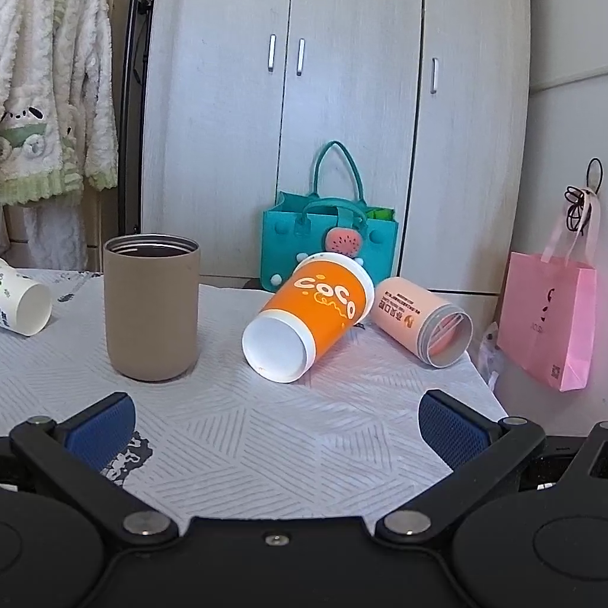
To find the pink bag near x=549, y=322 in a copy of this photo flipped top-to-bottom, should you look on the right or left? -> Right.
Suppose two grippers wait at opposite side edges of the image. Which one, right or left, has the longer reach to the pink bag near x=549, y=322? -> Left.
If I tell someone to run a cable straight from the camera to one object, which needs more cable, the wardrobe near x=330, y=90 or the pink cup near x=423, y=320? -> The wardrobe.
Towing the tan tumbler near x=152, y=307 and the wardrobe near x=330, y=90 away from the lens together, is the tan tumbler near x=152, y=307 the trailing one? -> Yes.
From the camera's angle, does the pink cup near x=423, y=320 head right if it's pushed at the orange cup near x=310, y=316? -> No.
